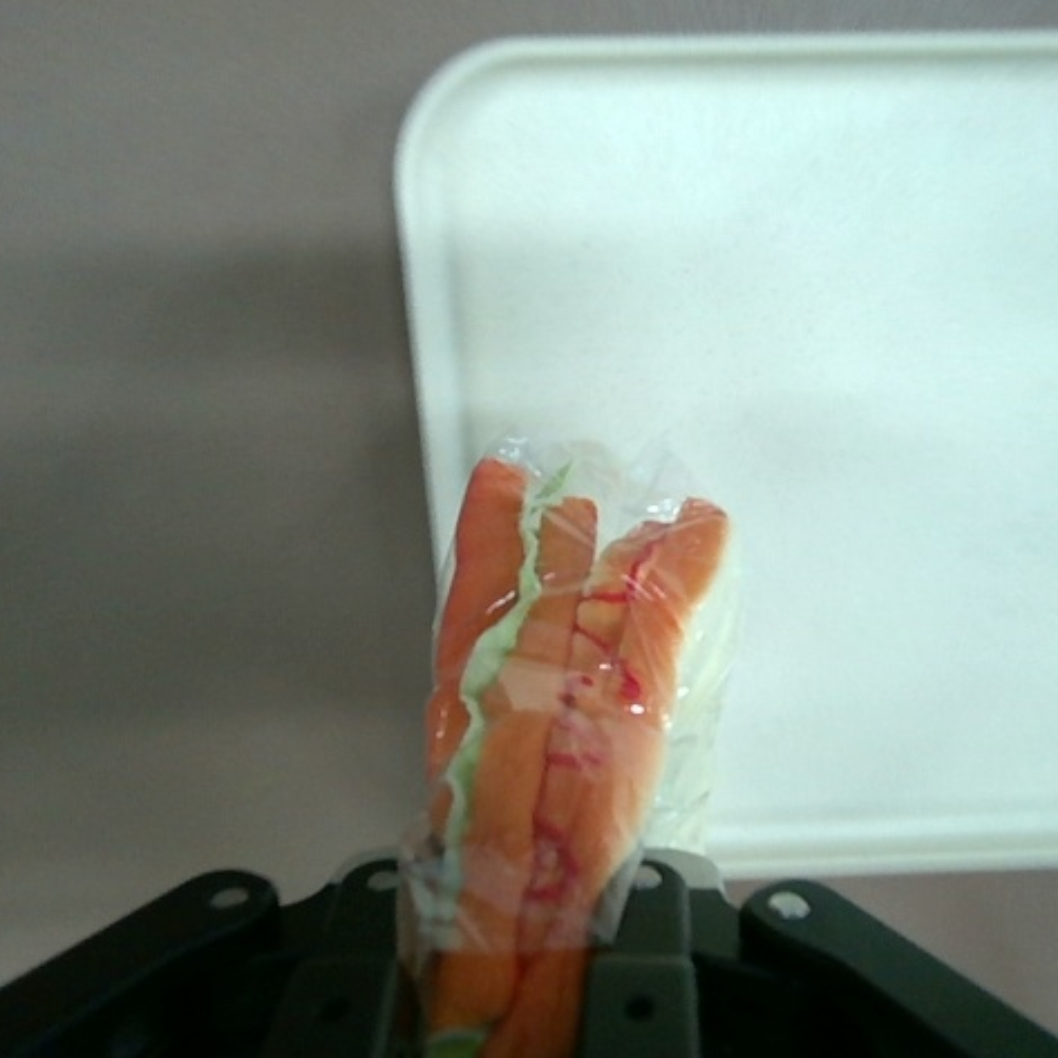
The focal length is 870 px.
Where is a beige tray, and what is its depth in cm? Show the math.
Position in the image: (902, 432)
Edge pixels: (859, 36), (876, 873)
Span in pixels = √((876 − 859)² + (873 − 36)²) = 837 px
Physical span ≈ 27.7 cm
Distance = focal length × physical span / span in pixels = 870 × 27.7 / 837 = 28.8 cm
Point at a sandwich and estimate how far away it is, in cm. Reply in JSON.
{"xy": [569, 701], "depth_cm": 12.3}
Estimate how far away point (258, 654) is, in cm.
28.8
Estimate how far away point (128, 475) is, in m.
0.262
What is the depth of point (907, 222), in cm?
23.8
